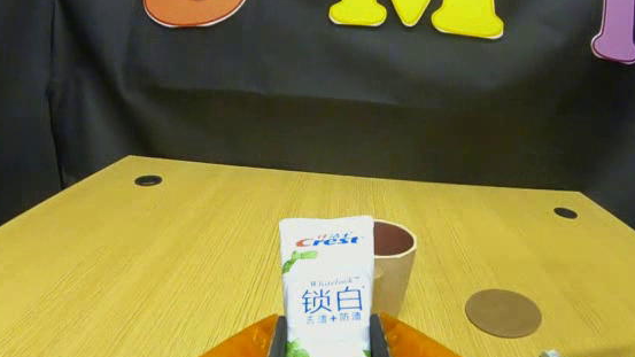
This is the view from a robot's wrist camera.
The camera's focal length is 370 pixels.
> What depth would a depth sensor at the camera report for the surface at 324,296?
I'd say 13.2 centimetres.
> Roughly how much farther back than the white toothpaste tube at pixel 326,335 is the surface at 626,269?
The gap is 22.8 centimetres.
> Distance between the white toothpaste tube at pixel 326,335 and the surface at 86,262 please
About 34.9 centimetres, straight-line.
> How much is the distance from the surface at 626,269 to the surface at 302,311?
~48.3 centimetres
